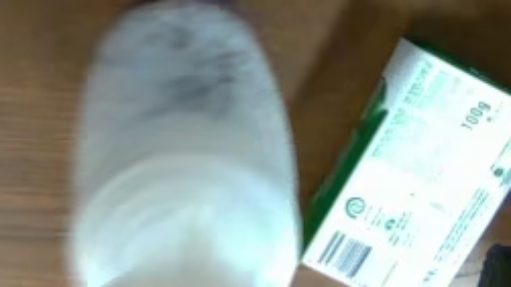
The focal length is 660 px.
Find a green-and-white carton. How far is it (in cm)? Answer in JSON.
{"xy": [446, 139], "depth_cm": 22.1}
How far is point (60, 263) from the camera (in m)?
0.255
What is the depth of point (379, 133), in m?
0.222
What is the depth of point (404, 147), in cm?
22.3
